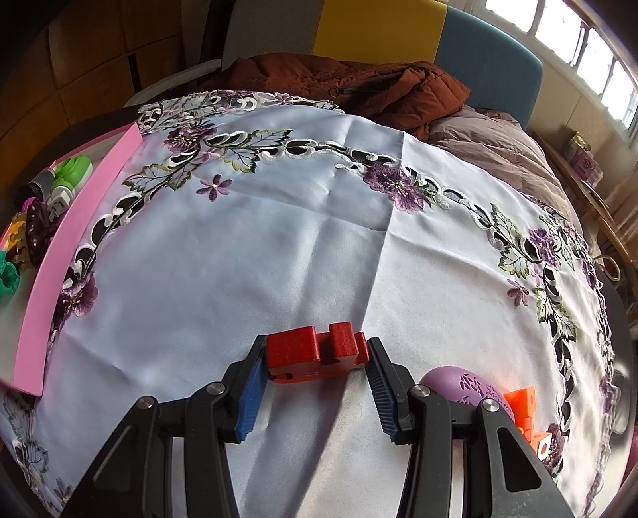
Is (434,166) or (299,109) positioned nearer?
(434,166)

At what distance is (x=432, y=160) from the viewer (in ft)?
0.780

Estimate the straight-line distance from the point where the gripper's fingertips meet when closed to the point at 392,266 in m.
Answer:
0.071

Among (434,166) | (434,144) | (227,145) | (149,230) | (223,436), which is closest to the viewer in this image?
(223,436)

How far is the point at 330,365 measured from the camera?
0.100 m

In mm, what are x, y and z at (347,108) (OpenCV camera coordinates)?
(64, -365, 431)

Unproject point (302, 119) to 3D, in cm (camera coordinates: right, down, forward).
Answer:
(-1.8, -19.0, 24.7)

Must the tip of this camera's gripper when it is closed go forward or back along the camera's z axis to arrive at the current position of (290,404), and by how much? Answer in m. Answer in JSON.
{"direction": "back", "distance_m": 0.021}

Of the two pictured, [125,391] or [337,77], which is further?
[337,77]

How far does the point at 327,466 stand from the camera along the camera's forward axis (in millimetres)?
93

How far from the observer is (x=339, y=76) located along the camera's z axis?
16.61 inches

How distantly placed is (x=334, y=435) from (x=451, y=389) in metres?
0.061

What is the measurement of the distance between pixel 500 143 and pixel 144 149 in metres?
0.583

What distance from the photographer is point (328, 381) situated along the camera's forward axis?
0.381ft

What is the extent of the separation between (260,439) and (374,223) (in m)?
0.156

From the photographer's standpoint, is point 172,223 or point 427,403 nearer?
point 427,403

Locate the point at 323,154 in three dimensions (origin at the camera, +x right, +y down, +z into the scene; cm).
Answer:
(0.6, -11.6, 20.9)

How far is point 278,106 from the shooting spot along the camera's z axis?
0.267 m

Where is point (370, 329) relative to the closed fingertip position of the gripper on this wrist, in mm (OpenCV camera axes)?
(28, -8, 4)

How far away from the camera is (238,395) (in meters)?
0.075

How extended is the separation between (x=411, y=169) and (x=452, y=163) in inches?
3.25

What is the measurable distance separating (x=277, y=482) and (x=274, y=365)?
63mm

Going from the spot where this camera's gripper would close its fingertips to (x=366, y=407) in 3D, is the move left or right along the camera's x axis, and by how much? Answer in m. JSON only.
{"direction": "right", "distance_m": 0.024}

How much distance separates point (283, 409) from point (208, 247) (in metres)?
0.107

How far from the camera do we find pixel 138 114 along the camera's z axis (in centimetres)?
23.8

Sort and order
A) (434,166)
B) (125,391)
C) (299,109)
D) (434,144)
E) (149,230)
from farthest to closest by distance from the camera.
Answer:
(434,144), (299,109), (434,166), (149,230), (125,391)

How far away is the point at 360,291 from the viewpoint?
144mm
